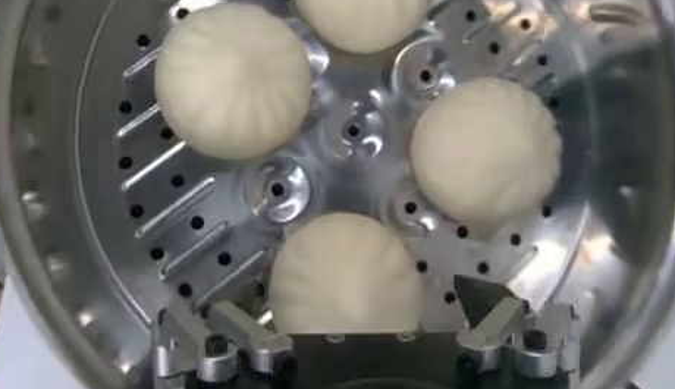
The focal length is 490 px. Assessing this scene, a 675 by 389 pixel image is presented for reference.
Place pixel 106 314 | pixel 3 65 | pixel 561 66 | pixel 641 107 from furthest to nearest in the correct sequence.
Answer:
1. pixel 561 66
2. pixel 641 107
3. pixel 106 314
4. pixel 3 65

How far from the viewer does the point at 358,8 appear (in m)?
0.22

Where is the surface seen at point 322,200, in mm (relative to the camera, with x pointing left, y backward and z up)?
(8, -256, -3)

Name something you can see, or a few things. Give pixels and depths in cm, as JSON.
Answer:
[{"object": "steamer", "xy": [41, 194], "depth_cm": 19.5}]

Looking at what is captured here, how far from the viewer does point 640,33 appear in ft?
0.74

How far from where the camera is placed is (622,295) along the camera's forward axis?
212mm

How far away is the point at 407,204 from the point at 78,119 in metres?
0.17

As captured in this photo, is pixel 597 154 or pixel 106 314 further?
pixel 597 154

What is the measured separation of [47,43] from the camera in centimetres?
20.2

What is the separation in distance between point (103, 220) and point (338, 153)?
0.403 ft

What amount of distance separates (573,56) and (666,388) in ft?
1.12

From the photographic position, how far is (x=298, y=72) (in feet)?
0.72

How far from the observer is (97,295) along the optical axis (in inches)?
8.37

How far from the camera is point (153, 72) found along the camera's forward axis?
0.25 metres

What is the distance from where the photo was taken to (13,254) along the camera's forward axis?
0.550 ft

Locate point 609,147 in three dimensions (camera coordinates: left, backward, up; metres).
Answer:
(-0.138, -0.243, 0.024)

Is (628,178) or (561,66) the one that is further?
(561,66)

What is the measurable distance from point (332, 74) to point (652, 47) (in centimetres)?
15.4
